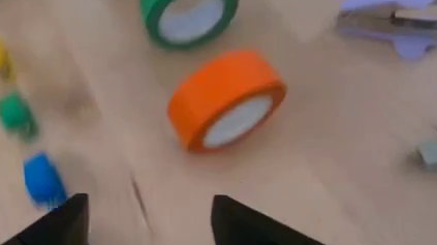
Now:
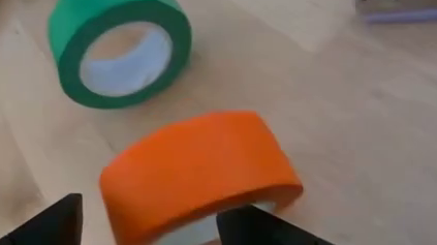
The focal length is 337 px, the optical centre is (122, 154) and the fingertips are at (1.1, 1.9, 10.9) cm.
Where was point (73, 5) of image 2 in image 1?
out of view
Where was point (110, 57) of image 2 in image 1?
[177, 11]
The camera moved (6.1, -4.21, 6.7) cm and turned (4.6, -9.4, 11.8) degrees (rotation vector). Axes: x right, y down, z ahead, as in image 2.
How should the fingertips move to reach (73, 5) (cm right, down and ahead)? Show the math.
In image 1: out of view, so can't triangulate
Depth by eye ≈ 13.0 cm
Right of the camera = (x − centre x) × depth ÷ focal length = (73 − 122) × 13.0 ÷ 337 = -1.9 cm
Down from the camera = (y − centre y) × depth ÷ focal length = (5 − 154) × 13.0 ÷ 337 = -5.7 cm
Offset = (right, down, depth) − fingertips = (-1.9, -5.7, 13.0) − (1.1, 1.9, 10.9) = (-3.0, -7.6, 2.1) cm
If I closed now, would that point be between the fingertips? no
